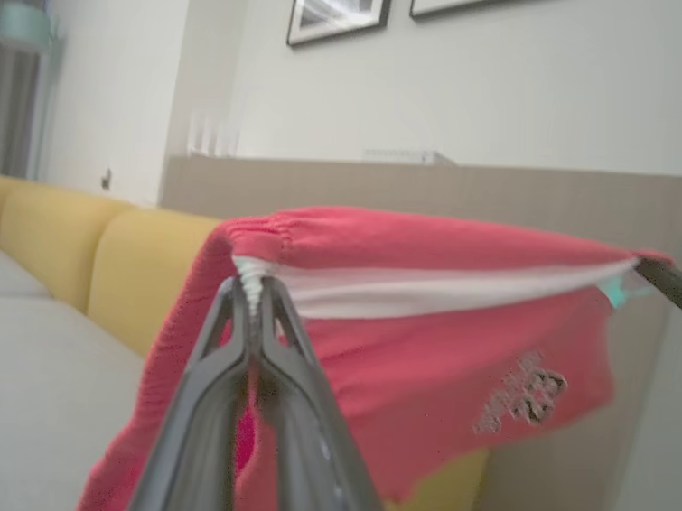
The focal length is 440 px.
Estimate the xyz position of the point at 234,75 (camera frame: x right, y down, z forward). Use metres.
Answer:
(-0.456, -0.781, 1.851)

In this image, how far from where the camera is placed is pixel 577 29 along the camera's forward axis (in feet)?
3.625

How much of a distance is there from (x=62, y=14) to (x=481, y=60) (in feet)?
9.237

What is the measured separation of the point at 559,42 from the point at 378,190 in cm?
54.3

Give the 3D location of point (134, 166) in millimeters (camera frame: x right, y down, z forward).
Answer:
(-896, -393, 1796)

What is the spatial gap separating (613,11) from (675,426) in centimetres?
86.5

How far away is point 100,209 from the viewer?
1.368 m

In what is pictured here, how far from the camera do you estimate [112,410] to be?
634 millimetres

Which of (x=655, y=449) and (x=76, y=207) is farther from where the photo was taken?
(x=76, y=207)

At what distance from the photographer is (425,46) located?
1.331 meters

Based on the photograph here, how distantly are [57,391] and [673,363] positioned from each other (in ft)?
3.666

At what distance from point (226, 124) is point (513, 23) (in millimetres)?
1111

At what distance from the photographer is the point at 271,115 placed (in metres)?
1.699

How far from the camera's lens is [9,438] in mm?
487

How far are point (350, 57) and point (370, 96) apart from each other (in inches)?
7.13

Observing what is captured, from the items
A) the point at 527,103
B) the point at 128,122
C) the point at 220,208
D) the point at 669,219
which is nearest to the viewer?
the point at 669,219

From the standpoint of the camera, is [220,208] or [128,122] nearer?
[220,208]

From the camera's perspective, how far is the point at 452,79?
1.275 meters

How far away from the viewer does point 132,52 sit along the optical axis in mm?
1893

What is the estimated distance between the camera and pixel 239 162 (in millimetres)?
1389

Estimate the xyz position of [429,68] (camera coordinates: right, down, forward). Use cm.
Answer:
(24.4, -53.2, 131.7)

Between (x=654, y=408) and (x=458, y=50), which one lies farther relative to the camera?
(x=458, y=50)

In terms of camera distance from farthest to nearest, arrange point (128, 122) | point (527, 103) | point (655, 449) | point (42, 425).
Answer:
point (128, 122), point (527, 103), point (655, 449), point (42, 425)
